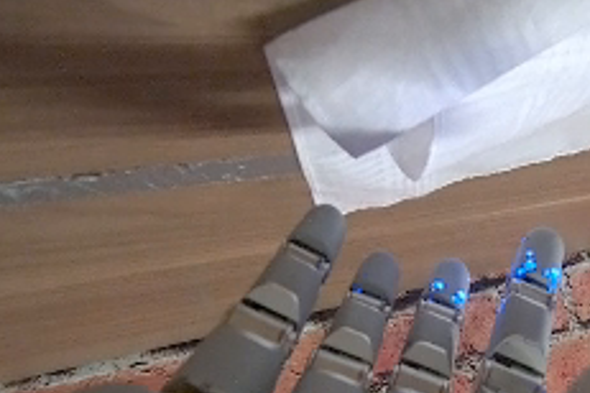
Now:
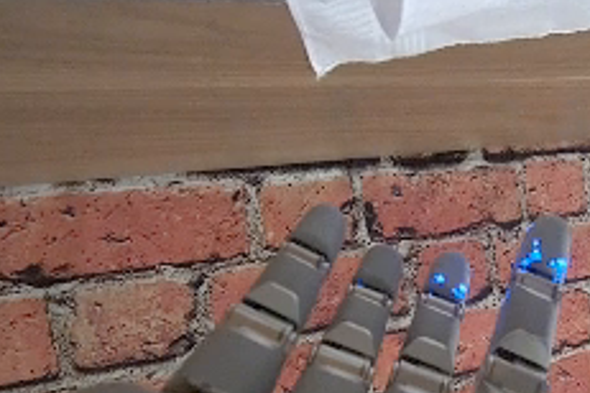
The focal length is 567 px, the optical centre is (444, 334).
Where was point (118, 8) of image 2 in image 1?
[52, 210]
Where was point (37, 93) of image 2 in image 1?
out of view
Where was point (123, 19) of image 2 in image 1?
[59, 219]
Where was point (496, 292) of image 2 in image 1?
out of view
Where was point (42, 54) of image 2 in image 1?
out of view
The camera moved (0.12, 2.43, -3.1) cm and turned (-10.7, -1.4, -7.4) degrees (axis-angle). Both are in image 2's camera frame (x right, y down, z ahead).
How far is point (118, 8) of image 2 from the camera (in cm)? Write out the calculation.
Same point in image 1: (52, 210)
Lens distortion: small, but non-square pixels can throw off triangulation
Depth ≈ 24.1 cm
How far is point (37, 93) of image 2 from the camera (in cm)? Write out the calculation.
Same point in image 1: out of view, so can't triangulate
Depth ≈ 29.7 cm
